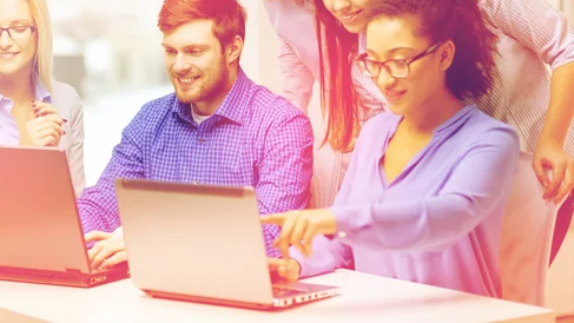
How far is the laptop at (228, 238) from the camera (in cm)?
270.1
